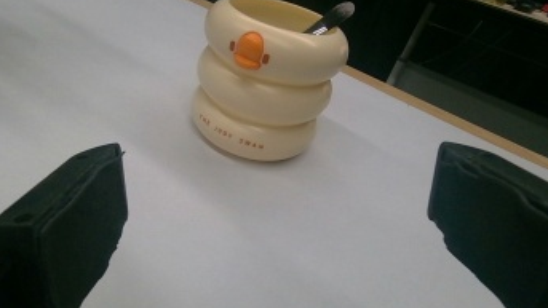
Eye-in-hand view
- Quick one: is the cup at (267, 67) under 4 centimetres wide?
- no
